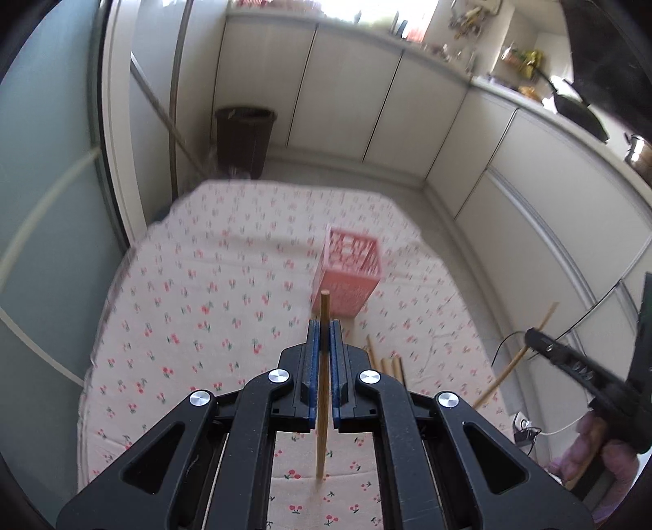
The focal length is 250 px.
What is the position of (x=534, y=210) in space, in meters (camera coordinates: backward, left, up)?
(-0.641, -0.731, 0.194)

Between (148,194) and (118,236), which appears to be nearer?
(118,236)

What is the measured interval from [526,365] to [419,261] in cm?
61.9

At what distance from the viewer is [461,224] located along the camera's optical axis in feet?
3.426

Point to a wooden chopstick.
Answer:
[323,387]

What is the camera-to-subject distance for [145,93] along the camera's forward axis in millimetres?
307

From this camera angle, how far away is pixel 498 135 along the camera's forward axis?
0.773 m

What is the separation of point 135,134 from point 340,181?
97.2cm

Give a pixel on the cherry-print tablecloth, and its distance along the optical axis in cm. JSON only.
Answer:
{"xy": [203, 294], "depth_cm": 33.0}

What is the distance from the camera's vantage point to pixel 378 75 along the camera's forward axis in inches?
35.19

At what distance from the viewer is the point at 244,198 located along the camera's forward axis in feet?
1.625

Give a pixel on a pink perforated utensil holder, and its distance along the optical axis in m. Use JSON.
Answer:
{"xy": [350, 277], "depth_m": 0.308}

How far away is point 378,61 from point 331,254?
1.059 m

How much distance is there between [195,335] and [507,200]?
1.057 m

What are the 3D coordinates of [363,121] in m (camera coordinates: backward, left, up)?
(-1.079, -0.185, 0.708)

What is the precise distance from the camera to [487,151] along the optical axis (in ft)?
2.791

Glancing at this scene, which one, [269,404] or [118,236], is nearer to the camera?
[269,404]

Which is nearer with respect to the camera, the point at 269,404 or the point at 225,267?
the point at 269,404

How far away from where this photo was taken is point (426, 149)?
1202 millimetres

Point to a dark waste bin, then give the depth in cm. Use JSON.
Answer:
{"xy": [244, 140], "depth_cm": 84.3}

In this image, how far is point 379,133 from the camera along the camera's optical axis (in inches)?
44.49
